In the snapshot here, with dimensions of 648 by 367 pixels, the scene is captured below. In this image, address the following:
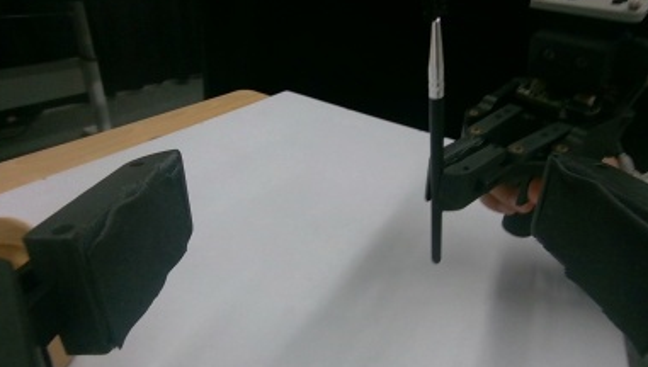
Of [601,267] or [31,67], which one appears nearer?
[601,267]

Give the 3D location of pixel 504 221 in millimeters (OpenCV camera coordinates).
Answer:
(138, 29, 277)

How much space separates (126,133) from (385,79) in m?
0.728

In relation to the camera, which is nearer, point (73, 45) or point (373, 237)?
point (373, 237)

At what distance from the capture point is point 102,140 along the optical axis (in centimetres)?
48.5

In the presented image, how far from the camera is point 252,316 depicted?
0.835ft

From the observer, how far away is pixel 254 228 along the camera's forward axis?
1.099 feet

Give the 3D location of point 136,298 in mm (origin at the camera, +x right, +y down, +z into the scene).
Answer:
(-33, 20, 65)

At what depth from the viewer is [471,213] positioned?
1.275 ft

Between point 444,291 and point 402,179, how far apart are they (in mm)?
174

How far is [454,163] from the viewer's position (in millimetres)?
180

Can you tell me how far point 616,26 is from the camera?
0.605ft

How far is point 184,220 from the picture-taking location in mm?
81

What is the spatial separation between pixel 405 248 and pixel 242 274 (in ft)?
0.468

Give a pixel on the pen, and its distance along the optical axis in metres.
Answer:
[434,146], 0.165 metres

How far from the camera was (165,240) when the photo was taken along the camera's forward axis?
74mm

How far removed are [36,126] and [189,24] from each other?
1084 mm

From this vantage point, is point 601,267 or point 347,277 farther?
point 347,277
